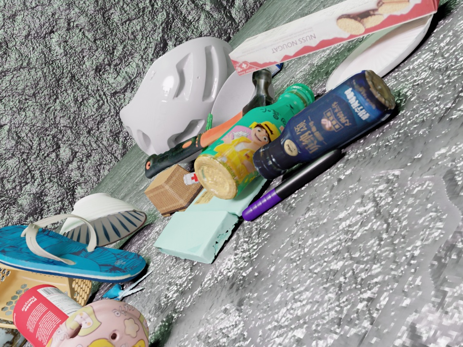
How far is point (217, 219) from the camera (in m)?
0.589
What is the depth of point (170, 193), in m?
0.755
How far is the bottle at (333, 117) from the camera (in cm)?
47.5
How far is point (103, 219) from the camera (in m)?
0.819
